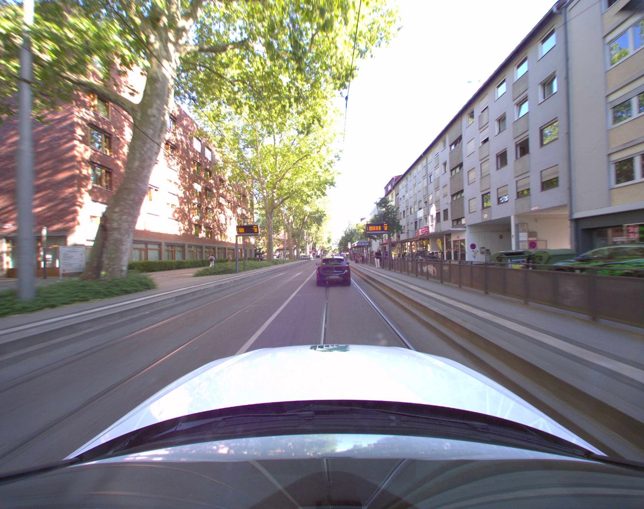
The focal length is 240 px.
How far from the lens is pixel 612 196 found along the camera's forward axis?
1151 cm

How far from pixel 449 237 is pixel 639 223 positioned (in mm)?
17491

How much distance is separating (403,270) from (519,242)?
9.75 m

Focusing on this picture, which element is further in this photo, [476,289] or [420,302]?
[476,289]

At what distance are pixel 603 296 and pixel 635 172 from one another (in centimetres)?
1198

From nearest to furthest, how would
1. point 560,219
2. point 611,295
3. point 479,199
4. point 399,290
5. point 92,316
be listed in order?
point 611,295 → point 92,316 → point 399,290 → point 560,219 → point 479,199

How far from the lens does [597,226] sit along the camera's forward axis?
12449mm

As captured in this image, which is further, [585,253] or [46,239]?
[46,239]

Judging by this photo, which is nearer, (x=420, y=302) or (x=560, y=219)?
(x=420, y=302)

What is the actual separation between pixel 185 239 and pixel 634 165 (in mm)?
38653

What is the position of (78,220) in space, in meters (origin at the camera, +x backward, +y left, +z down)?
(-18.16, 18.70, -2.44)

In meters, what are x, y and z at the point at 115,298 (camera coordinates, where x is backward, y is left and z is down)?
(-7.69, 6.74, 1.44)

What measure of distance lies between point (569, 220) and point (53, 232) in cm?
3437

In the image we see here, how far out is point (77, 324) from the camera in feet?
15.4

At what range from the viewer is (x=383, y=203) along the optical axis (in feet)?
125

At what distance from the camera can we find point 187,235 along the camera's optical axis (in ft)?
106

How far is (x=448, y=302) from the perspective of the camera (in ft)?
18.9

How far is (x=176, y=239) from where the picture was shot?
2996 centimetres

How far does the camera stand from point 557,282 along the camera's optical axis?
4.90 metres

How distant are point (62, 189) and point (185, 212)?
546 inches

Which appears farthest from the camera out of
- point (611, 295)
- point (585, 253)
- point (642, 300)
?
point (585, 253)

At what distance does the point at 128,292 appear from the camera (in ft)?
27.4

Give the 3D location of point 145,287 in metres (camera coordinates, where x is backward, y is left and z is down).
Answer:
(-9.09, 6.81, 1.28)
